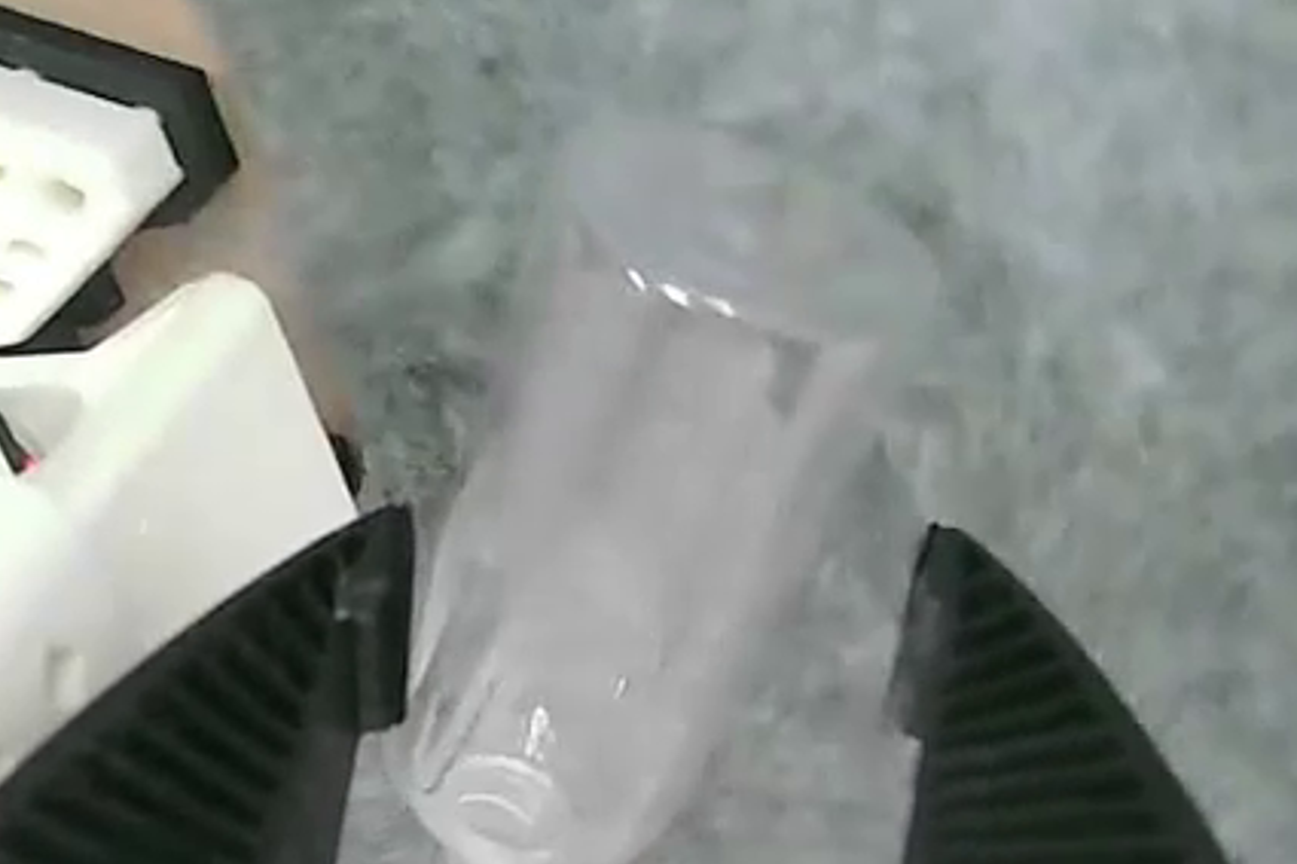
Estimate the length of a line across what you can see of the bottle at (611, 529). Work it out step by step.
Physical size ≈ 4.8 cm
Endpoints: (462, 482), (797, 589)
Size in the image = √((797 - 462)² + (589 - 482)²) = 352 px
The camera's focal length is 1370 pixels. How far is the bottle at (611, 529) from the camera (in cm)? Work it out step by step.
Depth = focal length · physical size / size in the image = 1370 · 4.8 / 352 = 18.7 cm
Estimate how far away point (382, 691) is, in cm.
12.3
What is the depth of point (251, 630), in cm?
11.4
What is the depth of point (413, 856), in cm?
23.3
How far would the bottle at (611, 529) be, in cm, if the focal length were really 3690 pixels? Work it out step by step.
Depth = focal length · physical size / size in the image = 3690 · 4.8 / 352 = 50.3 cm
